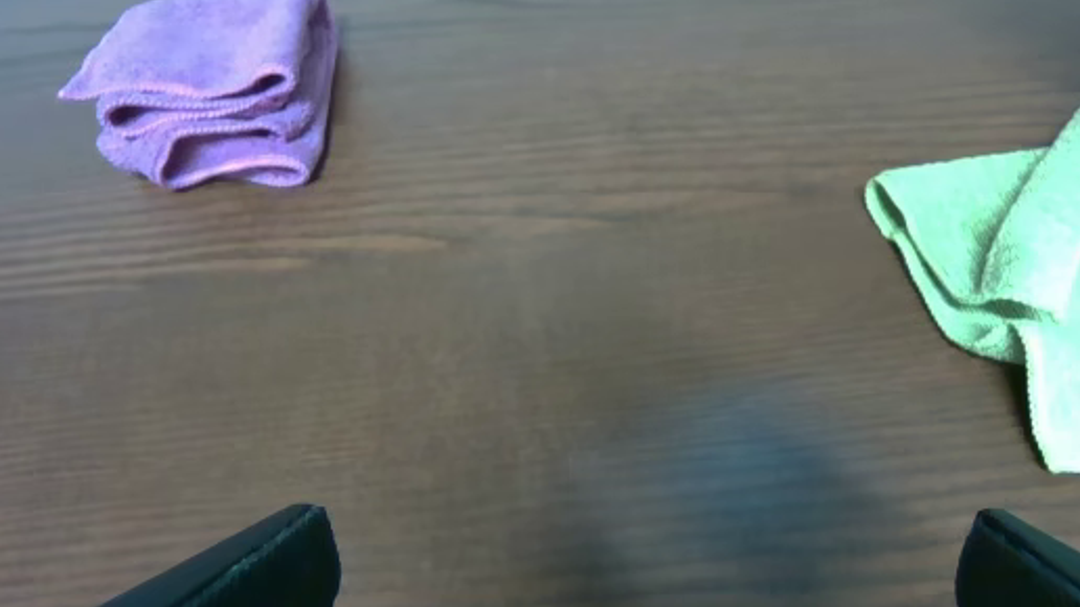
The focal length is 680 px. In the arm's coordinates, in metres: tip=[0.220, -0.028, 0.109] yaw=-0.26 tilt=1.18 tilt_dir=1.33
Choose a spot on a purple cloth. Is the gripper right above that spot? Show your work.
Purple cloth: pixel (206, 74)
Where the gripper would land: below the picture
Offset right in the picture ≈ -0.219 m
Offset up in the picture ≈ 0.264 m
Picture right, in the arm's axes = (cos(yaw), sin(yaw)) = (cos(-0.26), sin(-0.26)) = (0.966, -0.257)
Picture up, in the arm's axes = (-sin(yaw), cos(yaw)) = (0.257, 0.966)
Move = offset right × picture right + offset up × picture up = -0.219 × (0.966, -0.257) + 0.264 × (0.257, 0.966) = (-0.144, 0.311) m
Target = tip + move = (0.220, -0.028) + (-0.144, 0.311) = (0.076, 0.283) m
Distance to move = √((-0.144)² + 0.311²) = 0.343 m
Lined up (within 0.02 m)? 0.343 ≥ 0.02, so no
